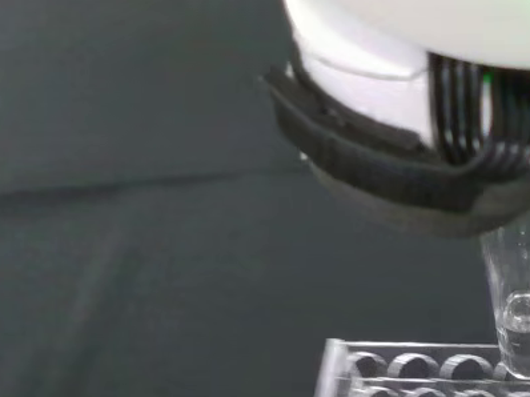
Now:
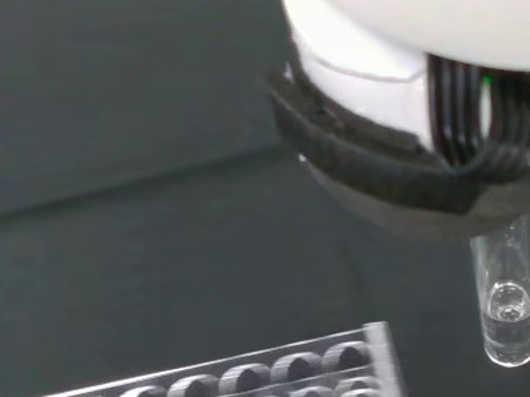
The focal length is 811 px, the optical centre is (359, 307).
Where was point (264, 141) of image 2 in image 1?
out of view
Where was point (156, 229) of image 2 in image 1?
out of view
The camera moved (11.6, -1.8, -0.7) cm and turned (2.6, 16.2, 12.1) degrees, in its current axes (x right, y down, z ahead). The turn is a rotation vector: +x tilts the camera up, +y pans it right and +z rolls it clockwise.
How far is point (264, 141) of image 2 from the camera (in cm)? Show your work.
Match in image 1: out of view, so can't triangulate
Estimated depth ≈ 54.4 cm
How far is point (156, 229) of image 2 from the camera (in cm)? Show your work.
Match in image 1: out of view, so can't triangulate
Estimated depth ≈ 51.4 cm
